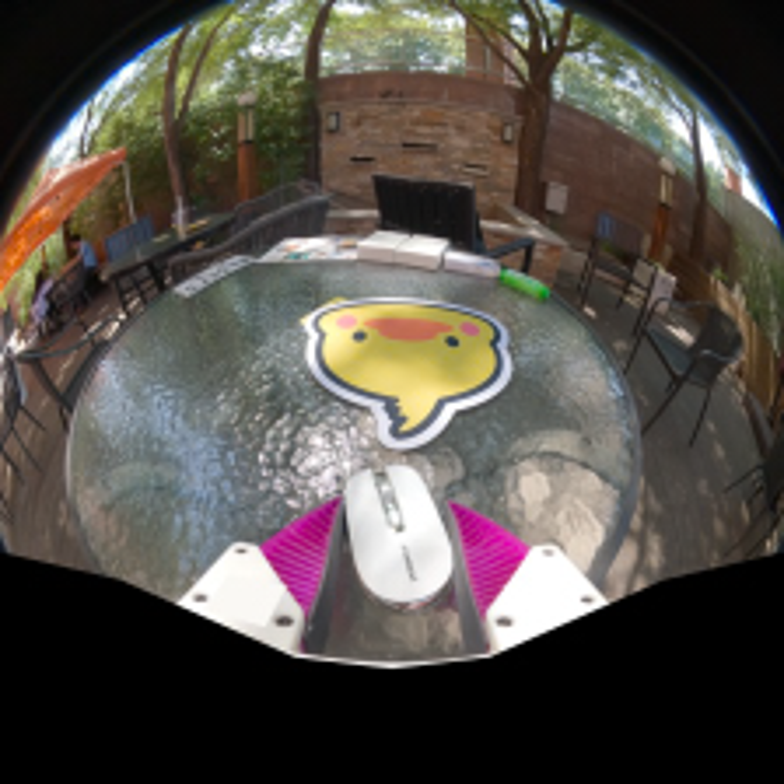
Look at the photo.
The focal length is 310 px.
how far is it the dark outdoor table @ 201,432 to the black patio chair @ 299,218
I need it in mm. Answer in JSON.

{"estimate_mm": 801}

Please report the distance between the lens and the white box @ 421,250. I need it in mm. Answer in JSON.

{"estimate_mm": 504}

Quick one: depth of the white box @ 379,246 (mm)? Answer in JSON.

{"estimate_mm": 508}

